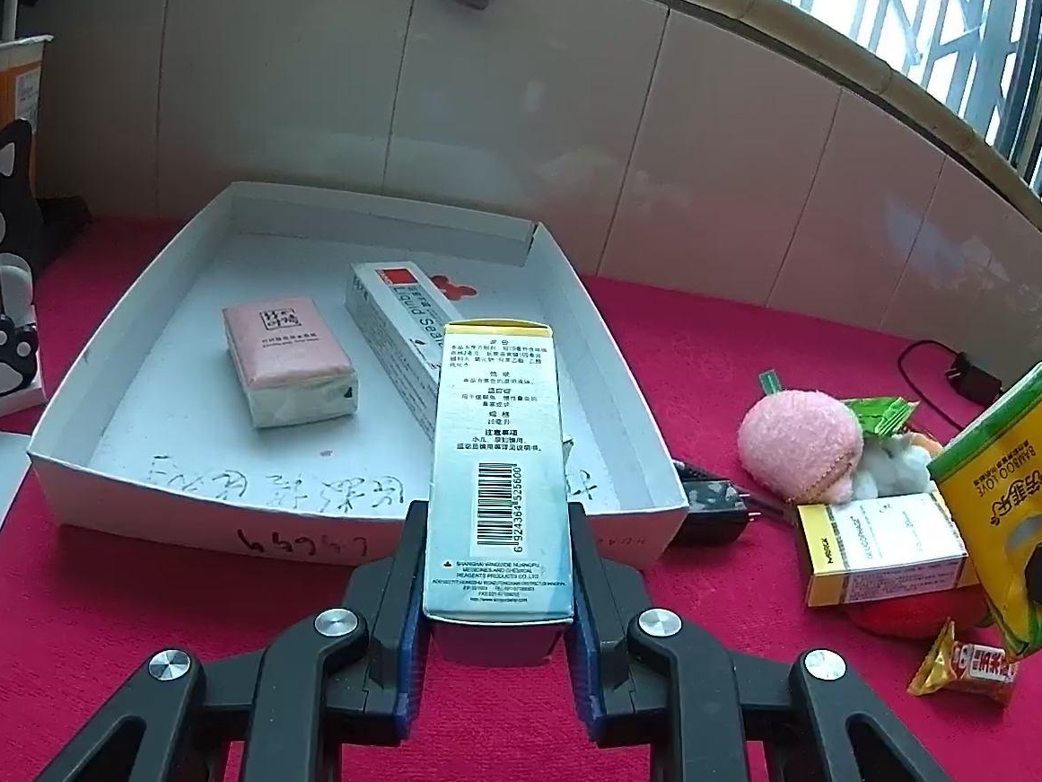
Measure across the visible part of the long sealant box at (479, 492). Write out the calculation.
Real size ≈ 2.4 cm
Edge pixels: (431, 492), (566, 492)
Size in the image = 566 - 431 = 135 px
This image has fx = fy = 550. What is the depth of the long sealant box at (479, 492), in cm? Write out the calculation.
Depth = focal length * real size / size in the image = 550 * 2.4 / 135 = 9.8 cm
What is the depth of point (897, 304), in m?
0.55
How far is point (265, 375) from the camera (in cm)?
22.3
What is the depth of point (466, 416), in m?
0.11
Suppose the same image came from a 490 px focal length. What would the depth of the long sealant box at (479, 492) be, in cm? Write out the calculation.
Depth = focal length * real size / size in the image = 490 * 2.4 / 135 = 8.7 cm
